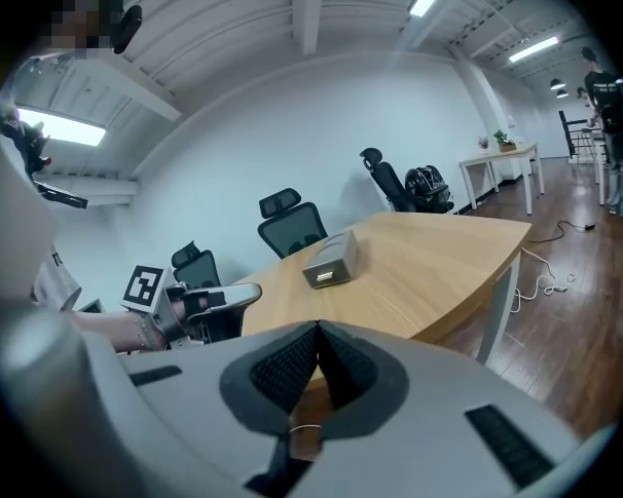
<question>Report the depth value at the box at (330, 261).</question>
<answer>369 millimeters</answer>
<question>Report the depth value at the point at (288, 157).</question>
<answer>1542 millimeters</answer>
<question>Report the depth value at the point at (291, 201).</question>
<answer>1252 millimeters</answer>
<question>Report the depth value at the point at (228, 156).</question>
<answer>1508 millimeters</answer>
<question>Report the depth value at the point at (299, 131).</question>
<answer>1477 millimeters</answer>
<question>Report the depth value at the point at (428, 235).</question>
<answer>372 millimeters</answer>
